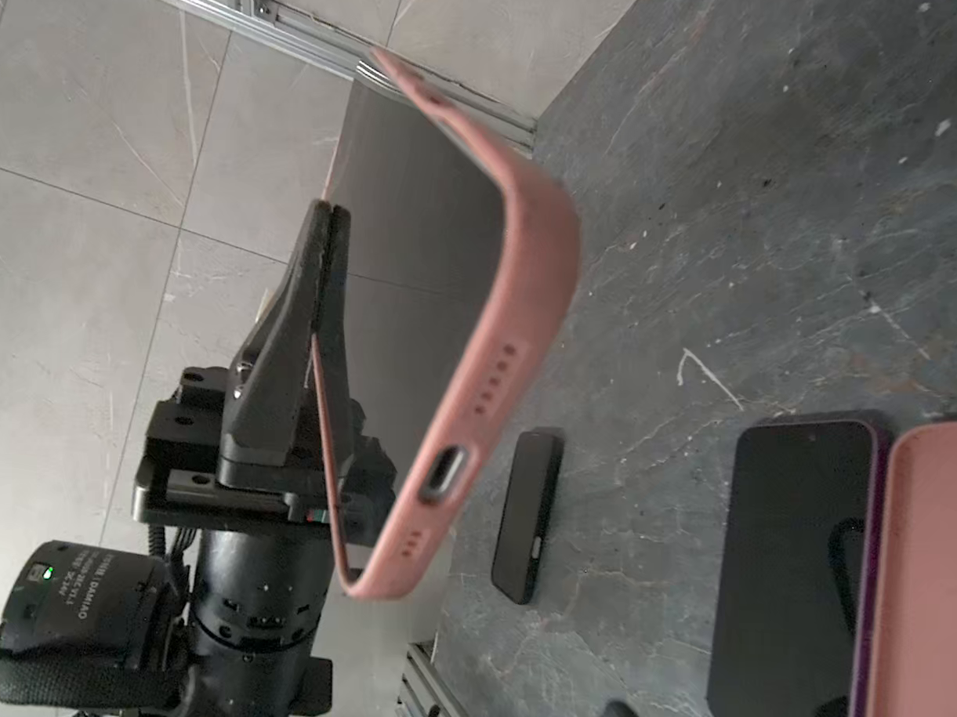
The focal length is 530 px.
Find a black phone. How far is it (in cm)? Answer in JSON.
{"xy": [540, 447], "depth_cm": 49.9}
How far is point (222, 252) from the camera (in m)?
0.698
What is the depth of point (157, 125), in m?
0.682
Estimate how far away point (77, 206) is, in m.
0.656
